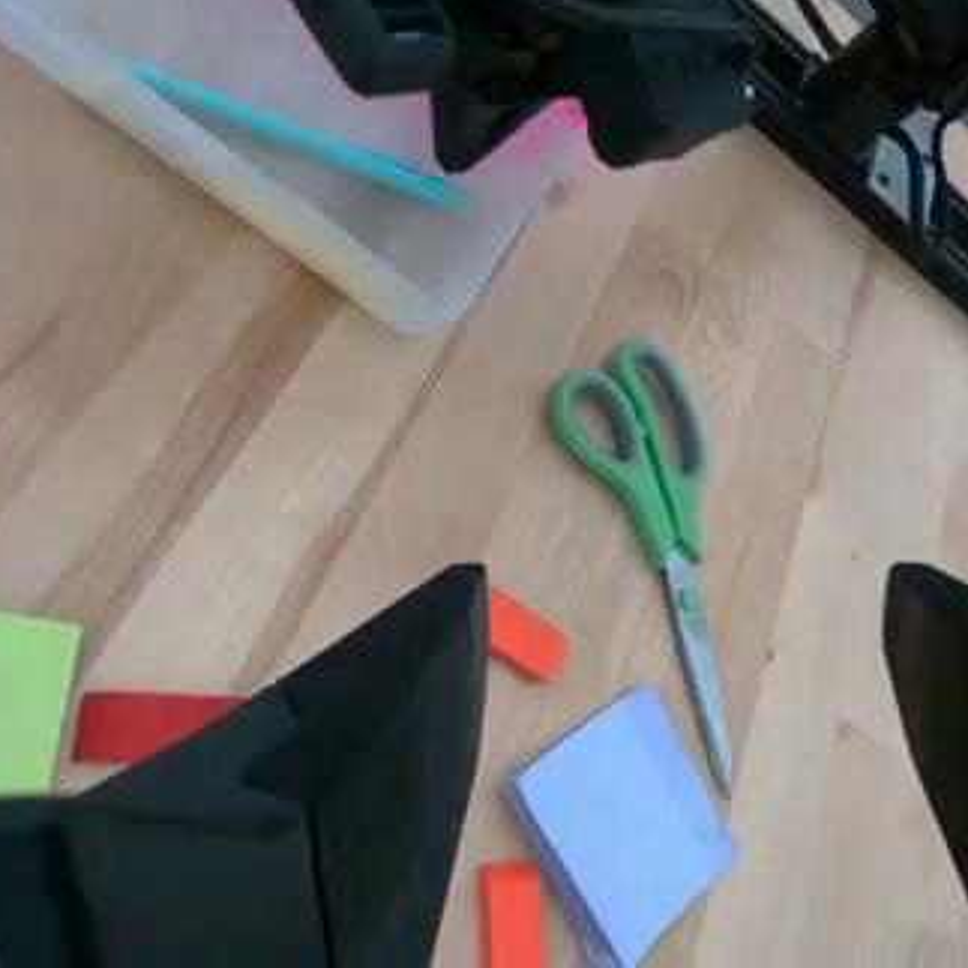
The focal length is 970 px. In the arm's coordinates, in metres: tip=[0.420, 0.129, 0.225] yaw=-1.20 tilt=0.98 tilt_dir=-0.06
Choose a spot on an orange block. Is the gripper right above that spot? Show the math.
Orange block: at (531, 642)
Spot straight below the gripper: (208, 818)
Offset right in the image ≈ 0.102 m
Offset up in the image ≈ 0.067 m
Image right, in the arm's axes = (cos(yaw), sin(yaw)) = (cos(-1.20), sin(-1.20)) = (0.362, -0.932)
Image up, in the arm's axes = (-sin(yaw), cos(yaw)) = (0.932, 0.362)
Move = offset right * image right + offset up * image up = 0.102 * (0.362, -0.932) + 0.067 * (0.932, 0.362) = (0.099, -0.071) m
Goal = tip + move = (0.420, 0.129) + (0.099, -0.071) = (0.519, 0.058) m
Distance to move = sqrt(0.099^2 + (-0.071)^2) = 0.122 m
Lined up (within 0.02 m)? 0.122 >= 0.02, so no
